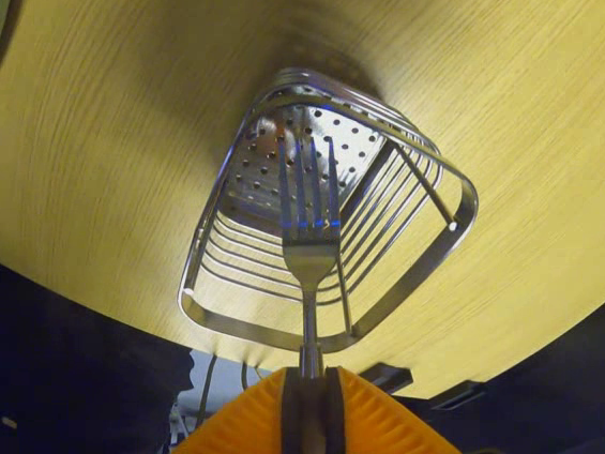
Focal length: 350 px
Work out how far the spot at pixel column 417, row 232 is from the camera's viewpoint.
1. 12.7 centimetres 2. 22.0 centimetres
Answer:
2
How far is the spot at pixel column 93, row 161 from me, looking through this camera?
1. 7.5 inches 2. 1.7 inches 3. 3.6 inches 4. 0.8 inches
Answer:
1
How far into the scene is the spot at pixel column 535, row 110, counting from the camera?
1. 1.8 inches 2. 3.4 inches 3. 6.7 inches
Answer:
3
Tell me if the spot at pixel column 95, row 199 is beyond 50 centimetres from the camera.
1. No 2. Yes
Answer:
1
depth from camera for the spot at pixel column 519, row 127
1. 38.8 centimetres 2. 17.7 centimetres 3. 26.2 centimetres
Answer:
2
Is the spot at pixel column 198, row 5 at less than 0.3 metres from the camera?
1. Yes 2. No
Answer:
1
